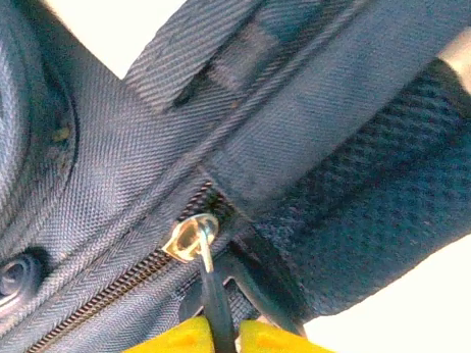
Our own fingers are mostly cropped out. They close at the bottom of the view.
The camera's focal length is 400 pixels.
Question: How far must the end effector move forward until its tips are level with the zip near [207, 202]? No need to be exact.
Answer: 0.02m.

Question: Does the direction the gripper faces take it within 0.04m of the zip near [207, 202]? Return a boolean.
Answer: True

